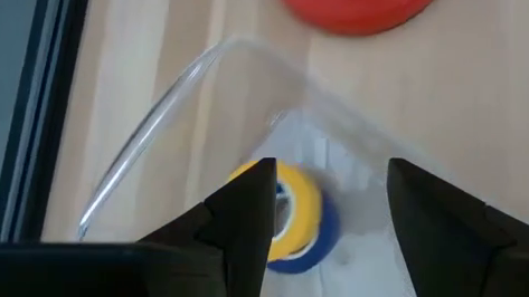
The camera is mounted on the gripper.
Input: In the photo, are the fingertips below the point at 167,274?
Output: no
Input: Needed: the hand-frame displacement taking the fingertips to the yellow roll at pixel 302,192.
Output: left 0.3 in, then down 2.6 in, then forward 3.7 in
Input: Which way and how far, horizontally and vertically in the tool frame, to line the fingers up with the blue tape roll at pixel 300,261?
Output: left 0.3 in, then down 4.6 in
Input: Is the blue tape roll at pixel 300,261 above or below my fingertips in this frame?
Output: below
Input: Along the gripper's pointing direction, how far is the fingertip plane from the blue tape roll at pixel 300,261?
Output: 3.5 in
